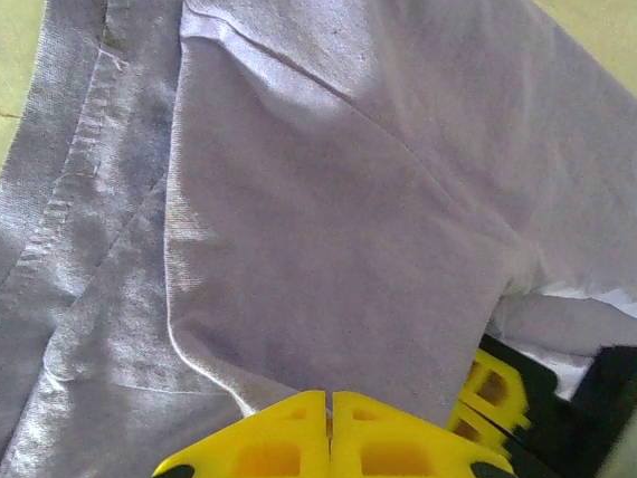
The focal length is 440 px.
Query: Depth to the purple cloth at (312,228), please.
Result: ~17.1 centimetres.
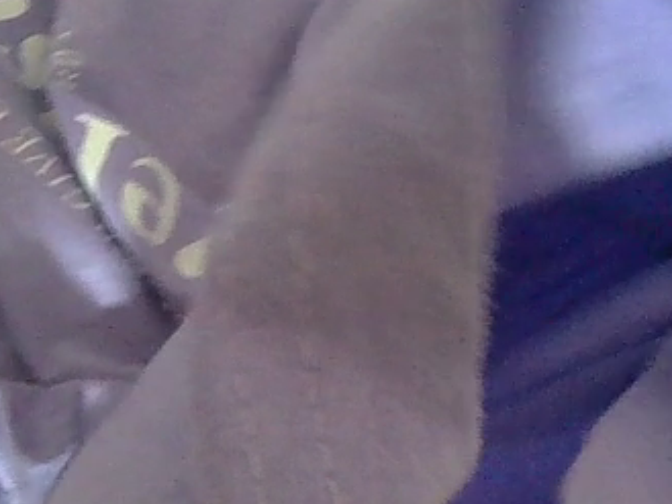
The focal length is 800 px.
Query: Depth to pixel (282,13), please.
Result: ~38.8 centimetres.
